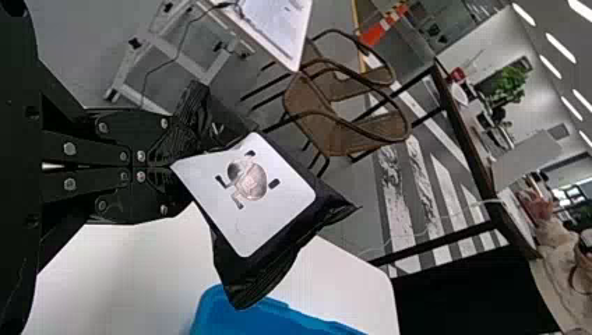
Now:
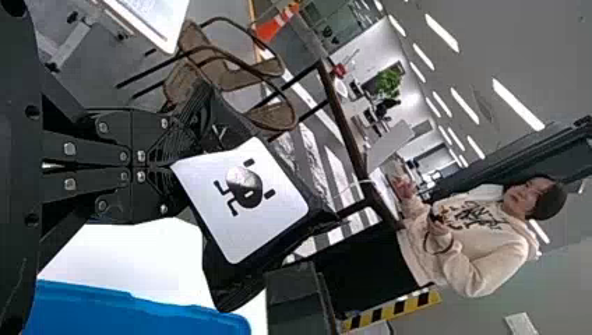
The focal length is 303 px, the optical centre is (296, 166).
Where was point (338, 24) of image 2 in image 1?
[447, 20]
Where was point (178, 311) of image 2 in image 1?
[322, 325]
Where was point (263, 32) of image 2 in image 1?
[367, 38]
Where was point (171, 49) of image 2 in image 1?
[294, 67]
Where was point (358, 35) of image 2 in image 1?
[471, 30]
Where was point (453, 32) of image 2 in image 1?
out of view
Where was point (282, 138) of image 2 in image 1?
[387, 147]
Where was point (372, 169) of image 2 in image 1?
[503, 187]
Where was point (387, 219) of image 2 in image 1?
[517, 244]
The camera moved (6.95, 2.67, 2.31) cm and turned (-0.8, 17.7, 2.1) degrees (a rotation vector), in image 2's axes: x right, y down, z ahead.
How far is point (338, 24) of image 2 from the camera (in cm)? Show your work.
Same point in image 1: (447, 20)
Lens distortion: small
Without the rotation = (447, 20) rotated by (0.8, -17.7, -2.1) degrees = (339, 25)
Disparity in x = 339 - 338 = 1 px, too small to triangulate
Estimated depth ≈ 966.4 cm
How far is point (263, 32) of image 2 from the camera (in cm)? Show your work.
Same point in image 1: (367, 38)
Lens distortion: small
Without the rotation = (367, 38) rotated by (0.8, -17.7, -2.1) degrees = (268, 35)
Disparity in x = 268 - 263 = 5 px, too small to triangulate
Estimated depth ≈ 449.3 cm
